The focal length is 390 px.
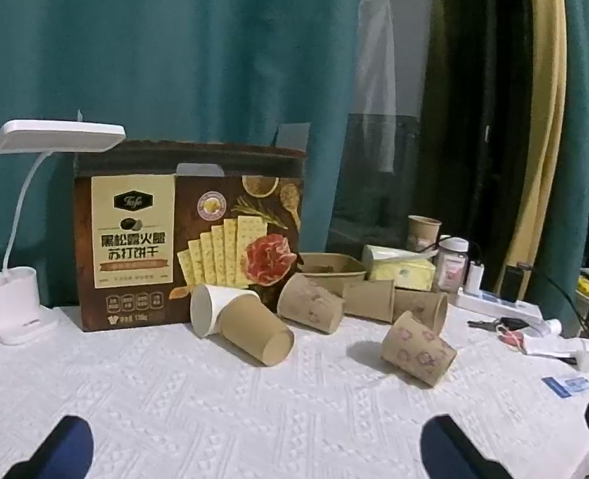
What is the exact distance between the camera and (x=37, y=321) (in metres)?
0.452

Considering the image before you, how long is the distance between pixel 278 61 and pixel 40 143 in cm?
42.9

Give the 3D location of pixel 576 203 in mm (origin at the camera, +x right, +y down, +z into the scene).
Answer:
(887, -156, 993)

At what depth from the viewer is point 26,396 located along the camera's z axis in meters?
0.315

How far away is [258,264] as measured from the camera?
58.4 centimetres

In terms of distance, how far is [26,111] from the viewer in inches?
17.79

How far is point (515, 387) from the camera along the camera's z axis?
1.508 feet

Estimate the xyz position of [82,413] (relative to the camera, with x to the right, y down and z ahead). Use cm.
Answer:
(-21.0, 16.6, 31.5)

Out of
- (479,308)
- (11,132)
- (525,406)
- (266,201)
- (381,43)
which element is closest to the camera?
(11,132)

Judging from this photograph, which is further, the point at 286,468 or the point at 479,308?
the point at 479,308

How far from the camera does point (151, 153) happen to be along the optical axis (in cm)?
47.0

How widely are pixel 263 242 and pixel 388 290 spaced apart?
8.40 inches

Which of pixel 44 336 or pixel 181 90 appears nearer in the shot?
pixel 44 336

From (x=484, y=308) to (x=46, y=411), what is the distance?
0.750 metres

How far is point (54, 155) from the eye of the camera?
0.498 m

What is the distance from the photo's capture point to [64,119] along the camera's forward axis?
19.26 inches

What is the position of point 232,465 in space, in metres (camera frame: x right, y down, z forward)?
(-0.051, 0.193, 0.292)

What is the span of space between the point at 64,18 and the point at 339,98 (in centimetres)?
46.9

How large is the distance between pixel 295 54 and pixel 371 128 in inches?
40.99

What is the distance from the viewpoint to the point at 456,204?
1.306 m

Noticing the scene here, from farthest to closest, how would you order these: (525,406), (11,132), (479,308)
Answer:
(479,308) > (525,406) > (11,132)

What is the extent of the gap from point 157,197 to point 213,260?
4.85 inches

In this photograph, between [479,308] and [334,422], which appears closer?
[334,422]
